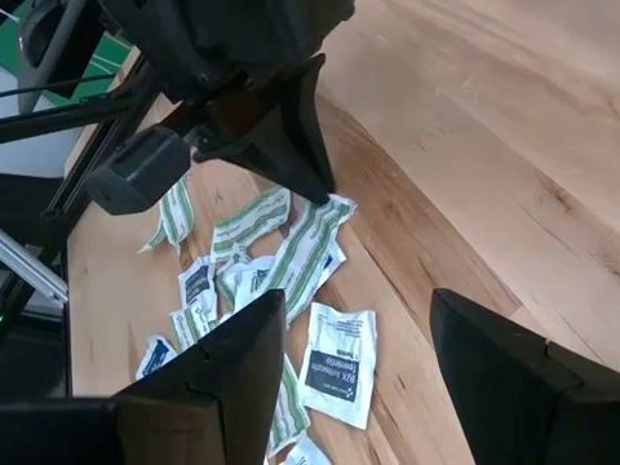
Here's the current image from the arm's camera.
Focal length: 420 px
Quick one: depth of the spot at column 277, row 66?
Looks like 197mm.

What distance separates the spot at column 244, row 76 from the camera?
I'd say 218mm.

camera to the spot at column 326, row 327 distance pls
Its depth is about 233mm.

